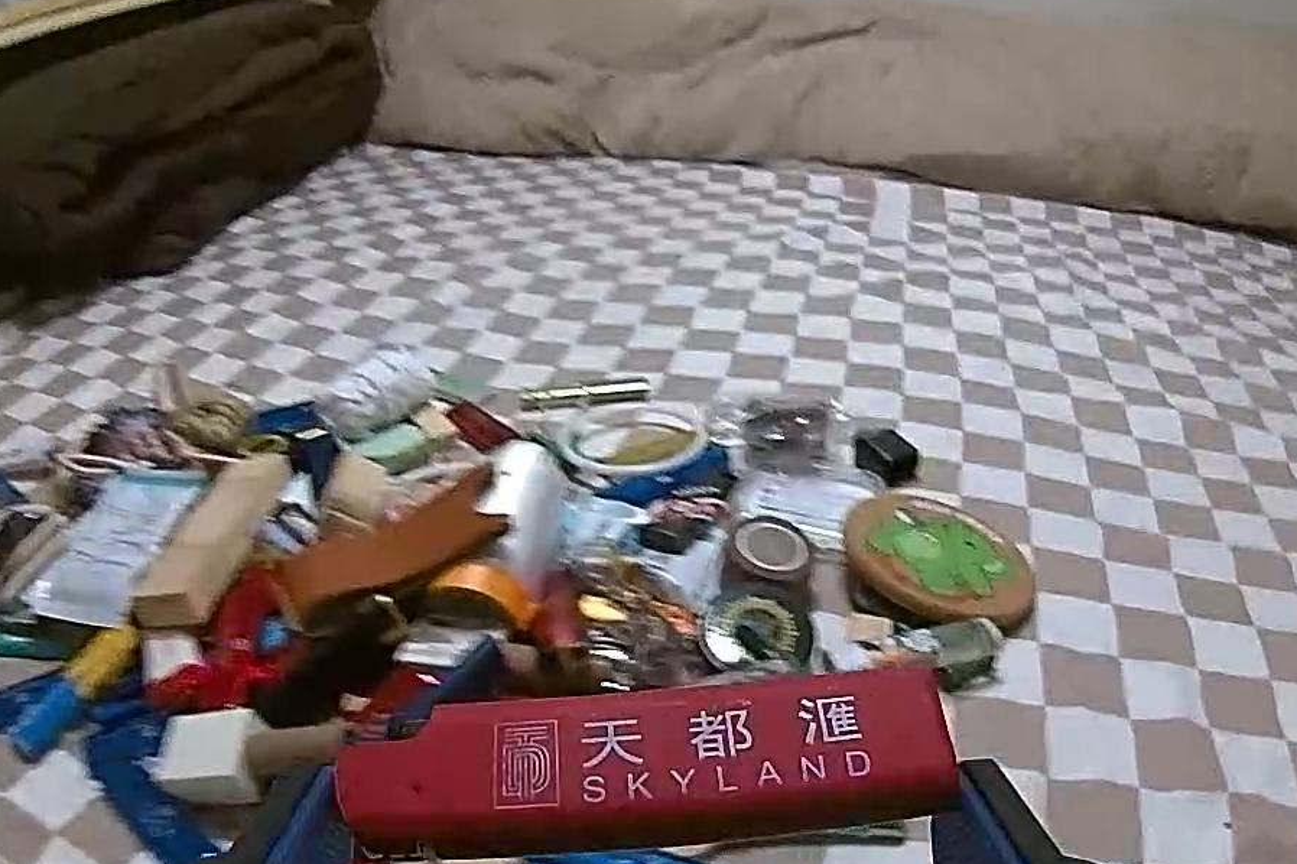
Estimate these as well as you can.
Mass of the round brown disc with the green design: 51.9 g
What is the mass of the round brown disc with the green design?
51.9 g
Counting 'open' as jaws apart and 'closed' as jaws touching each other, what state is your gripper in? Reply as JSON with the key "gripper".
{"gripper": "open"}
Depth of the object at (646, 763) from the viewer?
The camera is 10.7 centimetres from the object at (646, 763).
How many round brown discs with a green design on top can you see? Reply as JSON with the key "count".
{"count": 1}
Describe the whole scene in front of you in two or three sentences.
A cluttered pile of small, mixed items, including wooden blocks, rolls of tape and colourful plastic pieces, lies on a checkered beige and white cloth. Brown and beige soft fabric borders the cloth at the back. In the foreground, a red object with white lettering sits between the gripper's jaws.
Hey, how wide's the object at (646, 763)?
It measures about 2.0 centimetres.
